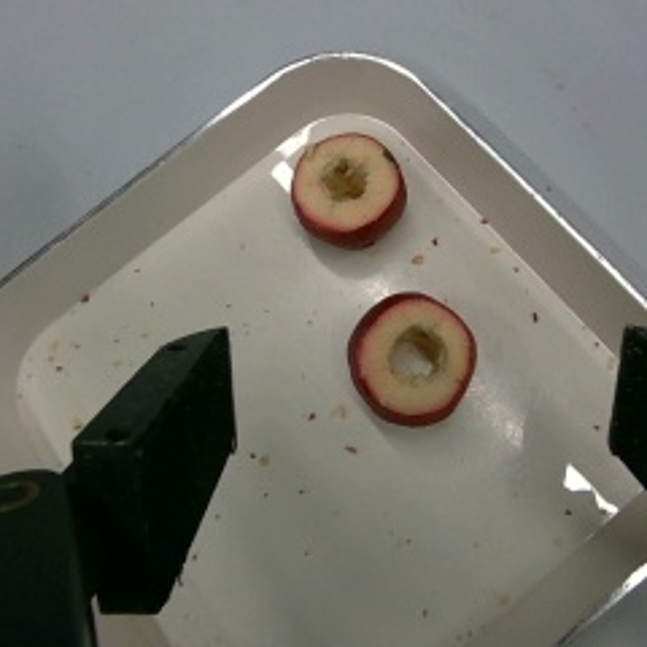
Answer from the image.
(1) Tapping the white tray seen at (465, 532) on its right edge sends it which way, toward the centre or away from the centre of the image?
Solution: toward the centre
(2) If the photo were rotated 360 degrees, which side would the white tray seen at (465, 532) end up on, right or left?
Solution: right
